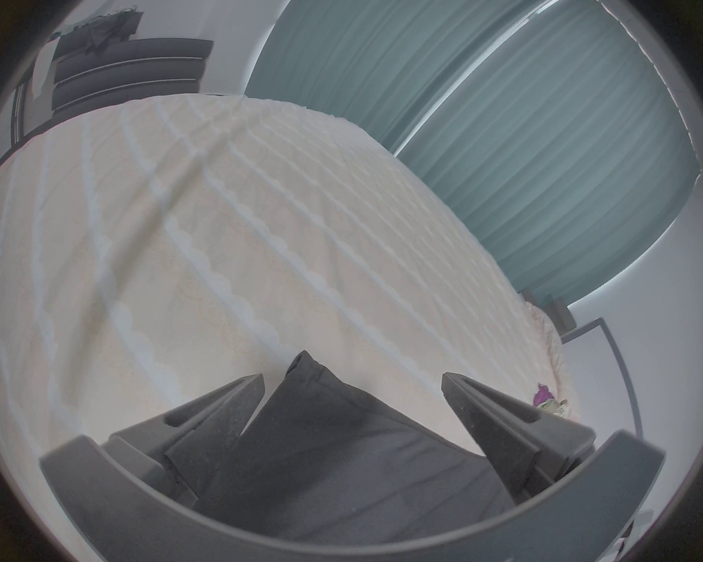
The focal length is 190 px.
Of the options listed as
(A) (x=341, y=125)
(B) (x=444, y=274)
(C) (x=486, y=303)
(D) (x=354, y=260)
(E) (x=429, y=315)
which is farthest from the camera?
(A) (x=341, y=125)

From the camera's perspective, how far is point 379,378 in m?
0.178

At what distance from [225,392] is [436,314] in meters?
0.296

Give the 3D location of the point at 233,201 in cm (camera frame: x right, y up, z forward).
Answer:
(-13.4, 9.1, 19.2)

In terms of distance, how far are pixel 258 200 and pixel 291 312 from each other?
0.486 ft

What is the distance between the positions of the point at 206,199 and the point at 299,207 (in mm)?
117

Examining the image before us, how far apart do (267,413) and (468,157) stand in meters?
1.447

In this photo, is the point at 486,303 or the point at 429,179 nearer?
the point at 486,303

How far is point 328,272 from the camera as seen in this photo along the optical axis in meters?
0.216

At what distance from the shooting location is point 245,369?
12.1cm

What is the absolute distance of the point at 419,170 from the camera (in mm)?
1152

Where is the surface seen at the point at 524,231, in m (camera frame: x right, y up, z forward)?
(1.181, 0.345, 1.036)

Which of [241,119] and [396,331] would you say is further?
[241,119]

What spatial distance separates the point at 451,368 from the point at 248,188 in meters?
0.368

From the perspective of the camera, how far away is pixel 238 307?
142mm

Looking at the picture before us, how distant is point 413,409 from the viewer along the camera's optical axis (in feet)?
0.580

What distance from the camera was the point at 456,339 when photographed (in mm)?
292

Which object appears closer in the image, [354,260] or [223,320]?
[223,320]

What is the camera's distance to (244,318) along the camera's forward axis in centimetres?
14.0

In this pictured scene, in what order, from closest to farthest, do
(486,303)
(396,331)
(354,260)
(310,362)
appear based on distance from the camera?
(310,362), (396,331), (354,260), (486,303)

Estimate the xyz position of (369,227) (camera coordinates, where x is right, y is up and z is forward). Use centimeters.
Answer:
(2.9, 9.0, 32.1)

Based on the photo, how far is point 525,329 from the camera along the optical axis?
2.123 ft

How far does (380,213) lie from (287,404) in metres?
0.355
